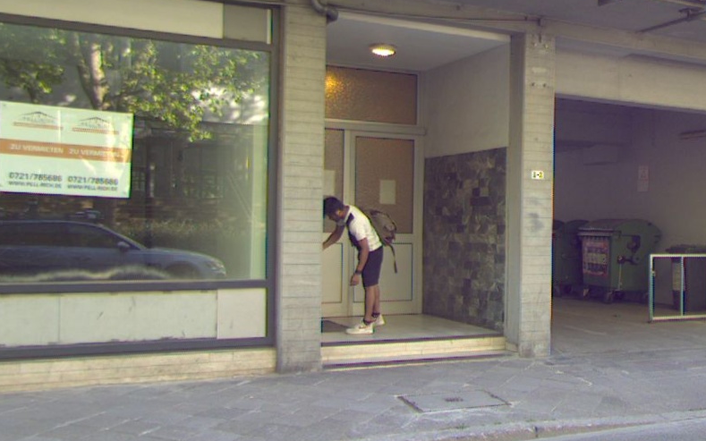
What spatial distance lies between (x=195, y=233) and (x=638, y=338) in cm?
579

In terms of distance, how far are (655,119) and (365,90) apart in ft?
21.1

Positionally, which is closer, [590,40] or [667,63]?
[590,40]

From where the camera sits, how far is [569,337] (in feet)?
32.7

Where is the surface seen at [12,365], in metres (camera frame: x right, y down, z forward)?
(-2.69, 1.13, 7.78)

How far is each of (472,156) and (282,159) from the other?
8.90ft

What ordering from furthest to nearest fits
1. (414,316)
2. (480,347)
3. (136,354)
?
(414,316) → (480,347) → (136,354)

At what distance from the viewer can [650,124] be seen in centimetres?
1528

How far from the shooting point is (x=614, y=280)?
14.7 meters

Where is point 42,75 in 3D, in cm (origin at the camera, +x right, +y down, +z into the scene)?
(-441, -204, 1395)

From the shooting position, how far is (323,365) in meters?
8.42

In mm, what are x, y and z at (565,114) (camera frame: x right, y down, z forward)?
(3798, -1840, 15430)

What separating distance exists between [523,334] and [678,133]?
7.07 meters

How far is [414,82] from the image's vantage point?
11577 millimetres

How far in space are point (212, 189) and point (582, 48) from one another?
4.60 metres

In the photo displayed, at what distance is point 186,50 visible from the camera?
8881 millimetres

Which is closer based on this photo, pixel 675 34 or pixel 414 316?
pixel 675 34

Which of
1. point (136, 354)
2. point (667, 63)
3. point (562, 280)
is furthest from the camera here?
point (562, 280)

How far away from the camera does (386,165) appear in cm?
1150

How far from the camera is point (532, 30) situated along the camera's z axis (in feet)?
30.6

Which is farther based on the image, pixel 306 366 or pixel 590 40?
pixel 590 40

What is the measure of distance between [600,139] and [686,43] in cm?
635

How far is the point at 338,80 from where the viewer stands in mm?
11167
